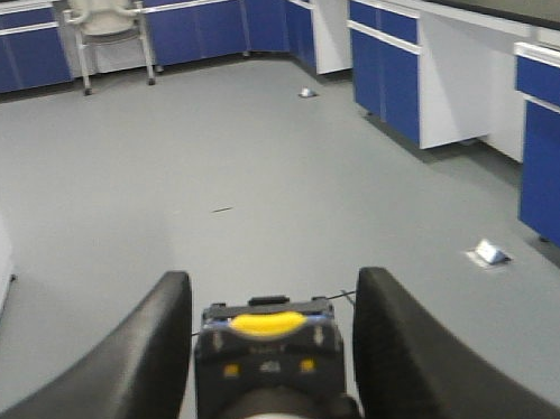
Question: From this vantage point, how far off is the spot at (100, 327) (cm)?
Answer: Along the camera's viewing axis, the spot at (100, 327) is 176.3cm out.

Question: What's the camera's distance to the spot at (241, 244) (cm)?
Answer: The range from the camera to the spot at (241, 244) is 209.4cm.

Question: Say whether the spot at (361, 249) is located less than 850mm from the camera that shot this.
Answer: No.

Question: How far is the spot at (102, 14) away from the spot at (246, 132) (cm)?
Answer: A straight line from the spot at (102, 14) to the spot at (246, 132) would be 176.1cm long.

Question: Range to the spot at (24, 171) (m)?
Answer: The camera is separated from the spot at (24, 171) by 2.992m.

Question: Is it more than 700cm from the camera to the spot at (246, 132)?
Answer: No.

